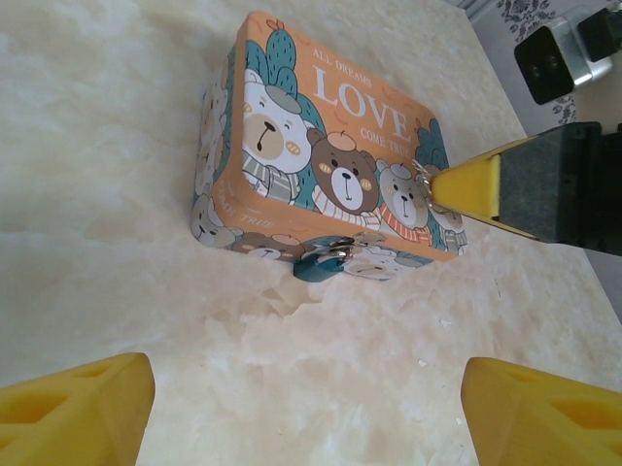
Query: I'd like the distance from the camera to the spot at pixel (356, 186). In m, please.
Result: 0.216 meters.
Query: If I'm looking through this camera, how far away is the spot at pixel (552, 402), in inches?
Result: 2.7 inches.
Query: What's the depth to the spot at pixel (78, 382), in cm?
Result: 7.5 centimeters.
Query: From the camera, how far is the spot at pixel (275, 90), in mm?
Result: 207 millimeters.
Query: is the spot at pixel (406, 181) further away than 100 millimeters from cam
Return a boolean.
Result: True
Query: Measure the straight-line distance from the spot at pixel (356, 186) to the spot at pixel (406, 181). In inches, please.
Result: 2.0 inches.
